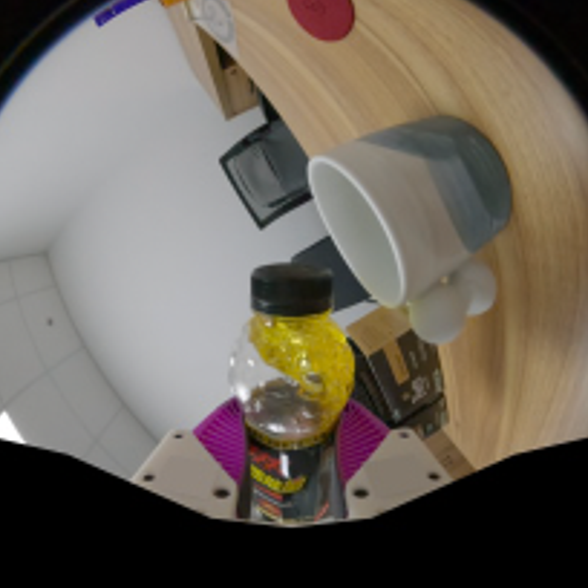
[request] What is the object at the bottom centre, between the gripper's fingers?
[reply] It is a bottle with a black cap and yellow on its upper part.
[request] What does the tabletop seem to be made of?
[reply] It seems to be made of light-coloured wood or a wood-effect laminate.
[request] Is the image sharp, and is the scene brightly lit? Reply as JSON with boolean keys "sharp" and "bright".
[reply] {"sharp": false, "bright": true}
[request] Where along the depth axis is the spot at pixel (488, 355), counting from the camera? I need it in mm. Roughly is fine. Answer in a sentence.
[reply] I'd estimate 180 mm.
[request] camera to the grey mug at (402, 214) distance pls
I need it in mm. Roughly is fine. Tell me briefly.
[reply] 81 mm.
